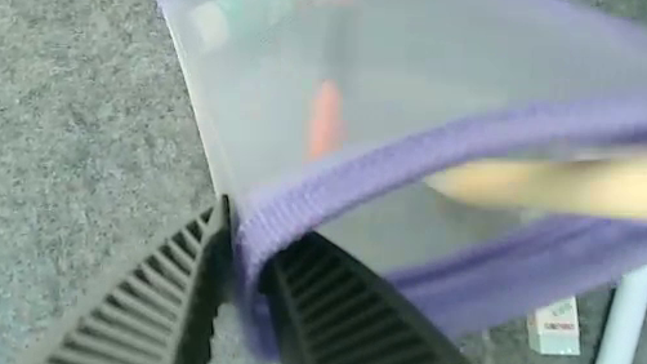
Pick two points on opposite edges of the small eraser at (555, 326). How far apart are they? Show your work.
Physical size ≈ 2.0 cm
Edges: (529, 326), (578, 326)
Size in the image = 578 − 529 = 49 px
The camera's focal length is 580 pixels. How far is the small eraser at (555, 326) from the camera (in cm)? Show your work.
Depth = focal length × physical size ÷ size in the image = 580 × 2.0 ÷ 49 = 23.7 cm
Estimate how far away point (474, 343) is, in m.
0.25
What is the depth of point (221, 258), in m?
0.12
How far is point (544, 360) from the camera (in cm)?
25.1
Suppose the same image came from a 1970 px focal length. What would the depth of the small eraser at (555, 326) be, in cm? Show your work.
Depth = focal length × physical size ÷ size in the image = 1970 × 2.0 ÷ 49 = 80.4 cm
